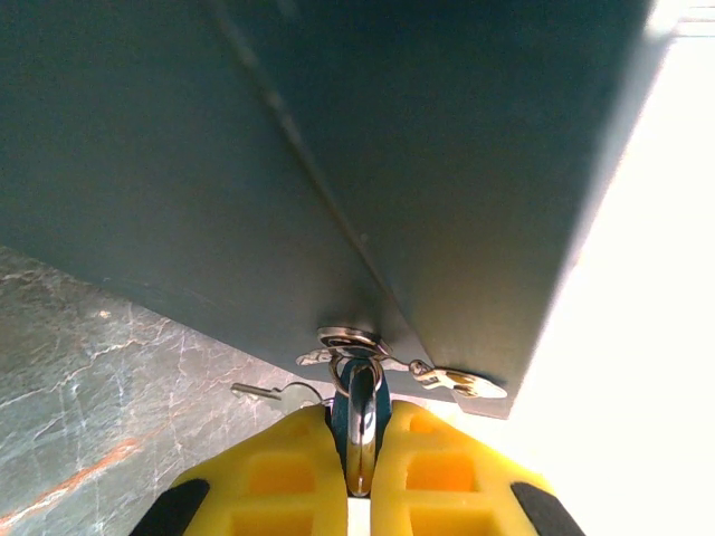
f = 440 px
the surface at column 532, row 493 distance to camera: 0.060 metres
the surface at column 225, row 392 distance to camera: 0.158 metres
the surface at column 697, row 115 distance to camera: 0.592 metres
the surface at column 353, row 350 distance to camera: 0.079 metres
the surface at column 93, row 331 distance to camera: 0.104 metres
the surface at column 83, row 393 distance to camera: 0.105 metres
